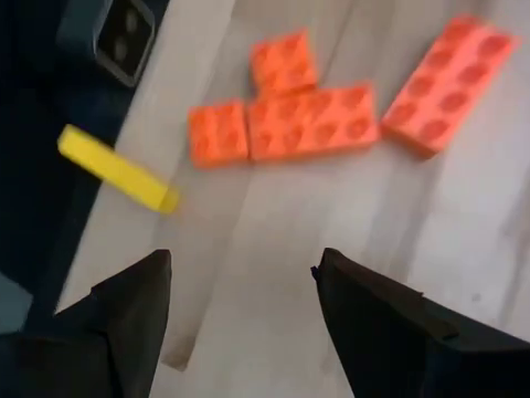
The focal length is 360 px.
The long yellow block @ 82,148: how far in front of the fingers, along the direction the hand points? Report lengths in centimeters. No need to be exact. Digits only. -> 12
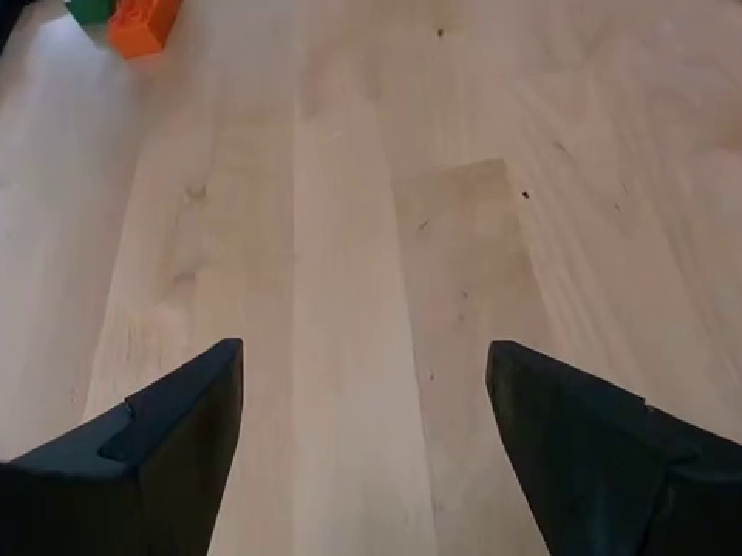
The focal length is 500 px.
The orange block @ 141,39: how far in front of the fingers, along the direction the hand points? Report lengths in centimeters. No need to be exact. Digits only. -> 26
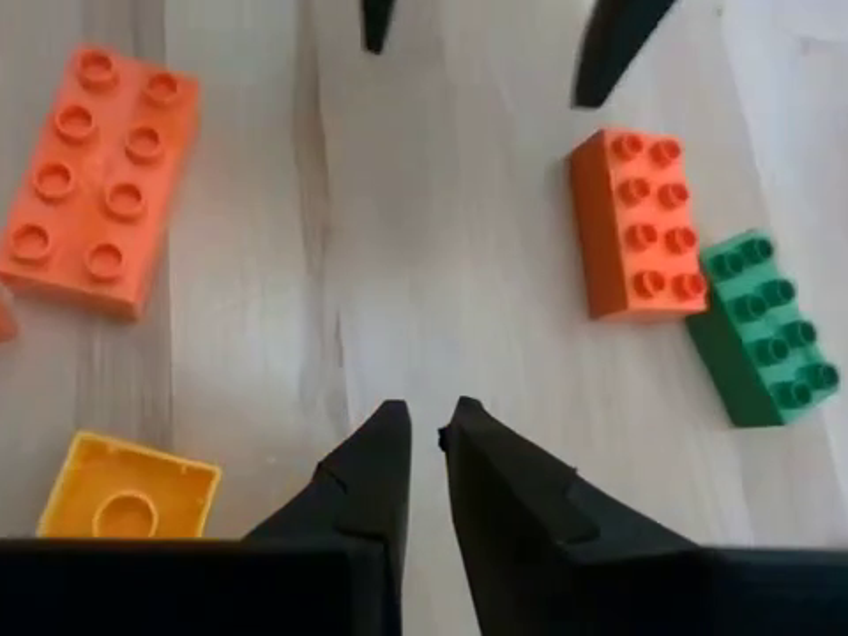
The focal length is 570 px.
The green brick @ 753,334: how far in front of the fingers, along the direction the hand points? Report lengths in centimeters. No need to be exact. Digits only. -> 8
